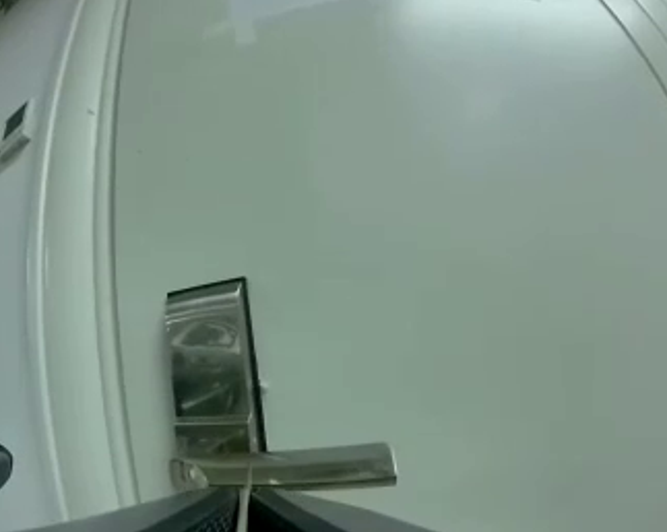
<question>Which sits further from the lens, pixel 25,250 or pixel 378,462?
(A) pixel 378,462
(B) pixel 25,250</question>
<answer>B</answer>
<question>how far away is pixel 141,236 from the camera in this shot
(A) 16.6 cm
(B) 23.8 cm</question>
<answer>B</answer>
<question>Which one is more distant from the lens: pixel 100,198 or the handle at 302,467?
(A) the handle at 302,467
(B) pixel 100,198</question>
<answer>B</answer>
